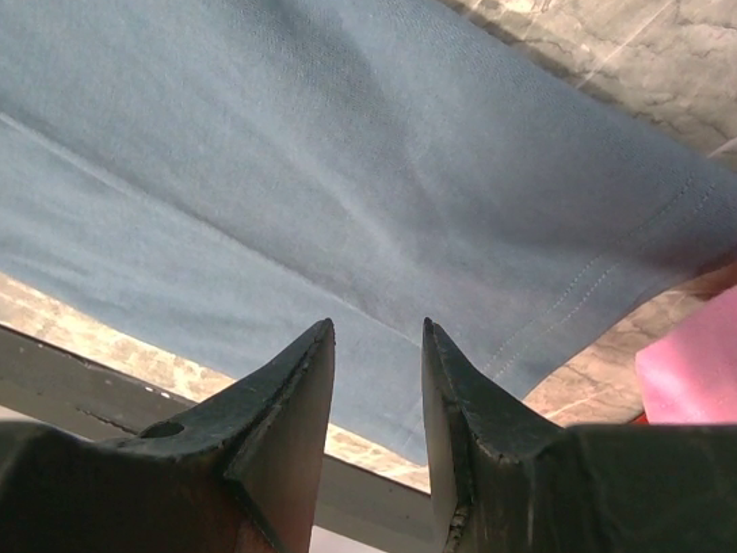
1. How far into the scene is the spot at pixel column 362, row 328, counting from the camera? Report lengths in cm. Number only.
24.0
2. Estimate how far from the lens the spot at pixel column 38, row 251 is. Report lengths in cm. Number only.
27.1
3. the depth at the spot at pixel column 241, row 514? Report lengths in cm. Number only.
7.1
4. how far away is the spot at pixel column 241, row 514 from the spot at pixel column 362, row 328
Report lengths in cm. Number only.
17.0
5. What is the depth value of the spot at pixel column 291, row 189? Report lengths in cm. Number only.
19.6
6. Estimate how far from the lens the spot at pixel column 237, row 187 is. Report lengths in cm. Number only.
20.3
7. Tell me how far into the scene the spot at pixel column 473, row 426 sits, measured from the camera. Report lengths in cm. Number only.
7.6
